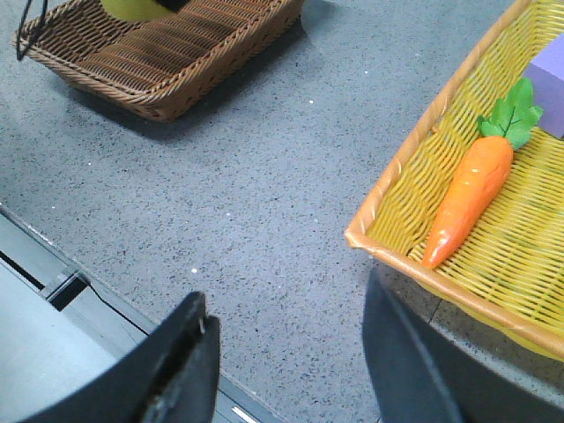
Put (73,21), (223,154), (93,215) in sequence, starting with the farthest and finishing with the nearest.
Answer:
1. (73,21)
2. (223,154)
3. (93,215)

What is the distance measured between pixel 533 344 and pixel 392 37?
1.400 feet

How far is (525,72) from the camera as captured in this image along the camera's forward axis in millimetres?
393

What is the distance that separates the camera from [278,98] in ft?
1.638

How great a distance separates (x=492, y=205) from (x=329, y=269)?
14.9 centimetres

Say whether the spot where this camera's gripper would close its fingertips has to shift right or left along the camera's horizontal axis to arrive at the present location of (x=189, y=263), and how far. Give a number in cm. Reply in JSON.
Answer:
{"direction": "left", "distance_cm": 7.9}

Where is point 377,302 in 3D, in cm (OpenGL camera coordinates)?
(2.3, -2.4, -10.4)

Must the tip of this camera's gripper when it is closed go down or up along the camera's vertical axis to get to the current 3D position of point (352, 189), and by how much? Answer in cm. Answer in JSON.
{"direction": "up", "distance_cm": 4.3}

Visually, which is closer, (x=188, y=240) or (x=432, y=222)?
(x=432, y=222)

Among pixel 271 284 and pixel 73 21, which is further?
pixel 73 21

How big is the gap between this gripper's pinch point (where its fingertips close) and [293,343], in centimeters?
21.2

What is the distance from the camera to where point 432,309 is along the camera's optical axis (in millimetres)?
324

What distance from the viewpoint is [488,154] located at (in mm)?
360

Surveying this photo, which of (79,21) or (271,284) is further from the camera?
(79,21)

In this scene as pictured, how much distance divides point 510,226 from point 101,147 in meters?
0.401

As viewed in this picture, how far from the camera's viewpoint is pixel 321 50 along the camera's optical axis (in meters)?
0.556

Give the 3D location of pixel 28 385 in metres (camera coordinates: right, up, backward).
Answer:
(-0.617, -0.454, -1.076)

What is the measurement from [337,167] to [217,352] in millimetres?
333

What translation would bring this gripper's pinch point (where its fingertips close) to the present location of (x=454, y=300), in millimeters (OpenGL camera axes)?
(104, -29, -151)

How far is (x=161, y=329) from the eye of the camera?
0.301 ft

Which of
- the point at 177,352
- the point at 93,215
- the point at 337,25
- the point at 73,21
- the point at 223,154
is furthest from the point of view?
the point at 337,25

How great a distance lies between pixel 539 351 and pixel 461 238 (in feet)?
0.314

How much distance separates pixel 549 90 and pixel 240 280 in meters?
0.316

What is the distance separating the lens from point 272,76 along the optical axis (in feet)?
1.730

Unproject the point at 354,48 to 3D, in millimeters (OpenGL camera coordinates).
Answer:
(96, 193, -553)

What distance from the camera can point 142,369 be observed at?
0.077 m

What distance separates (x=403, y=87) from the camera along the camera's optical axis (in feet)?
1.629
